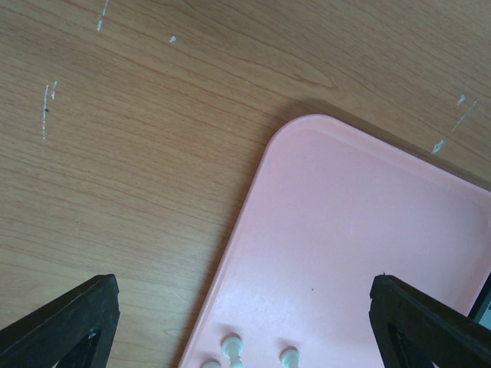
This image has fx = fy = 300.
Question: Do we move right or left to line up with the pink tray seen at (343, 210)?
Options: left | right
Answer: right

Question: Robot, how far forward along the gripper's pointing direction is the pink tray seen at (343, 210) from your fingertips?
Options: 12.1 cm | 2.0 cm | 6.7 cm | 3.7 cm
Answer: 12.1 cm

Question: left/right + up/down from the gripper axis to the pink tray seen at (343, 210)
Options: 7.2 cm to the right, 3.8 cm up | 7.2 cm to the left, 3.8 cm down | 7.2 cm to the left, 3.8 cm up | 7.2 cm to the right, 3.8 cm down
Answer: 7.2 cm to the right, 3.8 cm down

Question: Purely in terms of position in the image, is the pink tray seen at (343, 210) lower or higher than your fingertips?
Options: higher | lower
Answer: higher

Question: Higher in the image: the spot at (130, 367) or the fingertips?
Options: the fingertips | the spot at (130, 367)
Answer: the fingertips

